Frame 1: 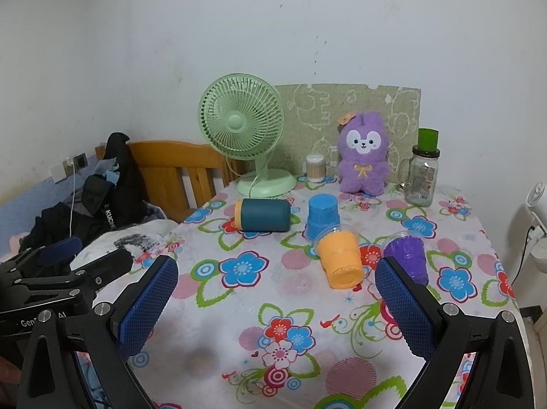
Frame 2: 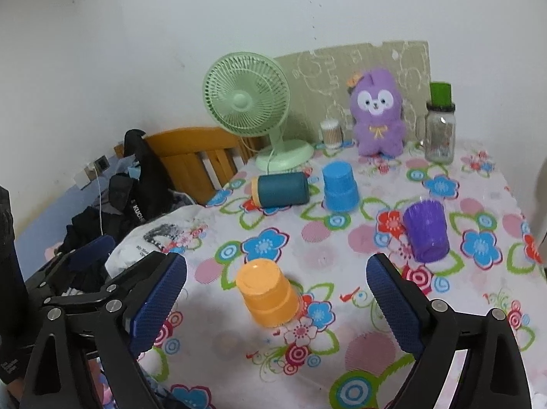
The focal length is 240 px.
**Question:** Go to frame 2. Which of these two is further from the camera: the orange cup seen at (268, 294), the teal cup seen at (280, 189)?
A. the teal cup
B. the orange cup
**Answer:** A

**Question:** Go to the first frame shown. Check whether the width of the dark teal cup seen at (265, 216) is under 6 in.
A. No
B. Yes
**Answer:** B

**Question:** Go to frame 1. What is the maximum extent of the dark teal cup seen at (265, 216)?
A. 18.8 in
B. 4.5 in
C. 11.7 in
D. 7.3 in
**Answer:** B

